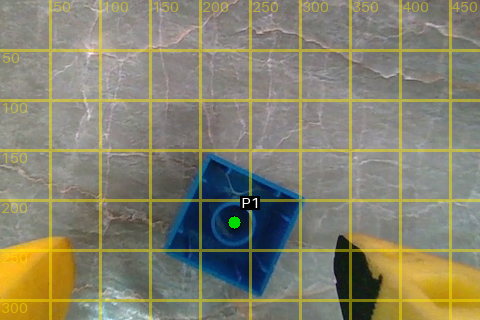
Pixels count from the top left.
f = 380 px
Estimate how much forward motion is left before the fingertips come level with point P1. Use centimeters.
2.5cm from the fingertips.
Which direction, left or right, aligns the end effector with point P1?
Right for point P1.
